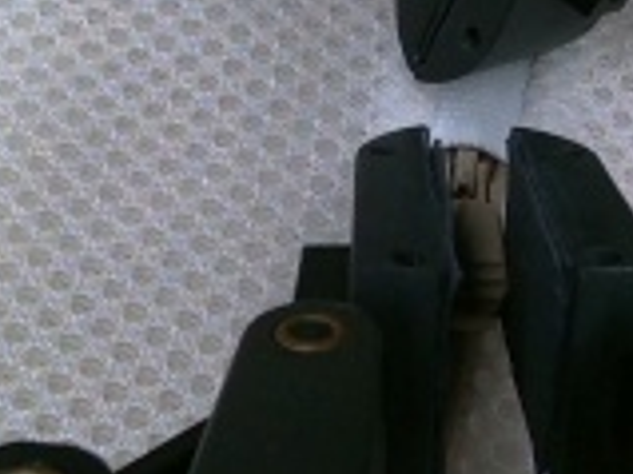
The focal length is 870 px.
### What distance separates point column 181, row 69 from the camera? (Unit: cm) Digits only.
12

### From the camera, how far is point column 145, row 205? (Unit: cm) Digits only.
12

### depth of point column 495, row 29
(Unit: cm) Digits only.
10

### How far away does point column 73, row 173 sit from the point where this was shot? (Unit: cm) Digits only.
12

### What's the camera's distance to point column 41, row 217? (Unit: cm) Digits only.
12

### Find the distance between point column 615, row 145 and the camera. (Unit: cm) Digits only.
11

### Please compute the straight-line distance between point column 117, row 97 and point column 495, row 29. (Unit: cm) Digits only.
5

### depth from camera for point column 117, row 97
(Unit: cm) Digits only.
12

